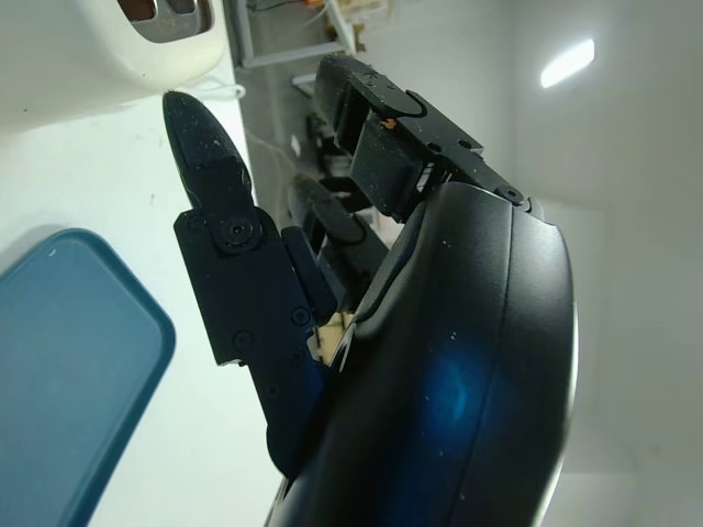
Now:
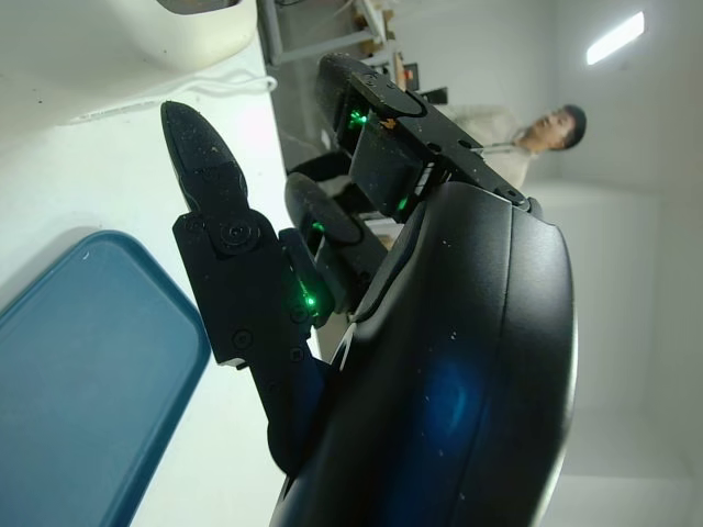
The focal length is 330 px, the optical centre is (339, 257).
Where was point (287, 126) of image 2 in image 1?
[256, 130]
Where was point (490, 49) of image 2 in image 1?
[454, 67]
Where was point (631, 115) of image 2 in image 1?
[579, 135]
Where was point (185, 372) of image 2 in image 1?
[148, 370]
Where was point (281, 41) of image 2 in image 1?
[253, 45]
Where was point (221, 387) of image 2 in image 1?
[185, 384]
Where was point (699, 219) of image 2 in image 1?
[639, 231]
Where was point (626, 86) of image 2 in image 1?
[576, 107]
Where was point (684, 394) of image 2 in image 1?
[628, 394]
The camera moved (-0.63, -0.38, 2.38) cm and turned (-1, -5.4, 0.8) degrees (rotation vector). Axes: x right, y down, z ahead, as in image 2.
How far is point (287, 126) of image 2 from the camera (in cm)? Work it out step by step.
Match in image 1: (256, 130)
Lens distortion: small
Without the rotation = (256, 130) rotated by (1, 5.4, -0.8) degrees = (286, 127)
Shift in x = 286 - 287 = -1 px, too small to triangulate
Depth ≈ 242.7 cm
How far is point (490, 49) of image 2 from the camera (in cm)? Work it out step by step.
Match in image 1: (454, 67)
Lens distortion: small
Without the rotation = (454, 67) rotated by (1, 5.4, -0.8) degrees = (489, 50)
Shift in x = 489 - 490 = -1 px, too small to triangulate
Depth ≈ 336.7 cm
